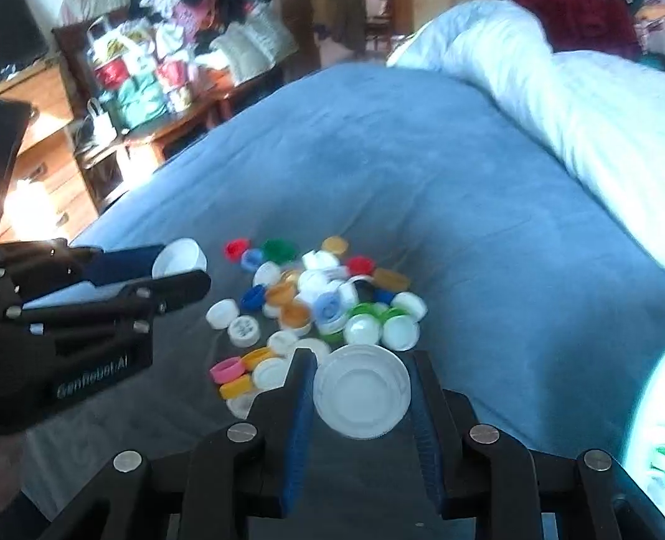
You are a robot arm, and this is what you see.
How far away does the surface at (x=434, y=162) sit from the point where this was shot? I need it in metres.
I'd say 0.629m.
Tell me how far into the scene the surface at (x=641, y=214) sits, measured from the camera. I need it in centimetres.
Roughly 43.1cm from the viewpoint.
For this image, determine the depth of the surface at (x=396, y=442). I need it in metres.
The surface at (x=396, y=442) sits about 0.272m away.
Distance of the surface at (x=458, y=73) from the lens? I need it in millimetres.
Looks like 988mm.
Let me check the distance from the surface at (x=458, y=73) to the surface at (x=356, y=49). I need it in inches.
About 118.1in apart.
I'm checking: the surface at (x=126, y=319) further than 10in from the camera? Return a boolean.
false
